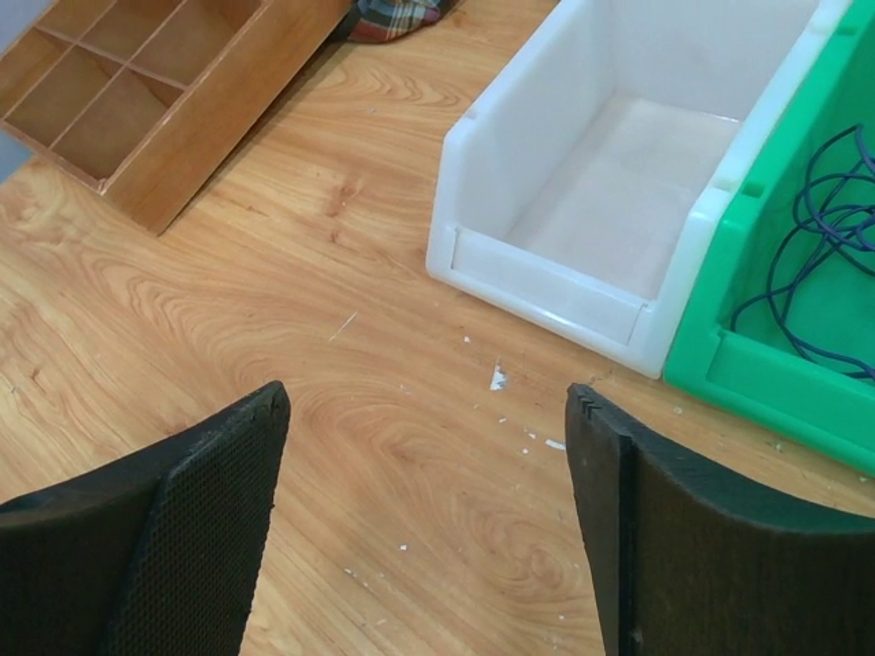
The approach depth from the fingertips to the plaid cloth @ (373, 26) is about 37 cm.
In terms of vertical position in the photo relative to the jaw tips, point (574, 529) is further down.
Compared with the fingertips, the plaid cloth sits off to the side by 5 cm left.
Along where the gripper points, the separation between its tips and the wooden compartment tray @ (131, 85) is 33 cm.
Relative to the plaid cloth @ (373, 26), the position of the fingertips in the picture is lower.
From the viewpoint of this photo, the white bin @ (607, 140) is 34 cm away.
